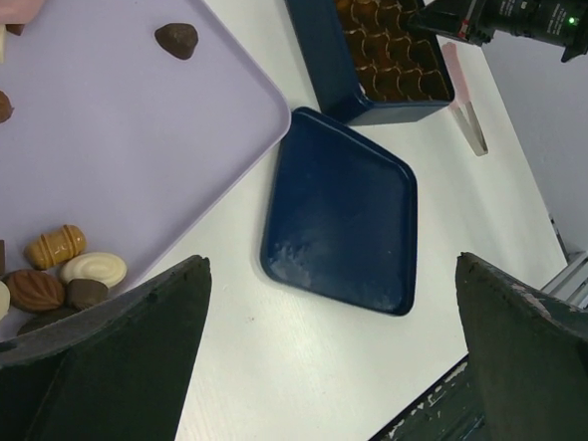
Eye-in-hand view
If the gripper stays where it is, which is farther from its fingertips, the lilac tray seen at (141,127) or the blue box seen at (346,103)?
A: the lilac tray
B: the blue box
B

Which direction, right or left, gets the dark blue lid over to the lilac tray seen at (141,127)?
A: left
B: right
A

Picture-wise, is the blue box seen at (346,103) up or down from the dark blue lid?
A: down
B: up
B

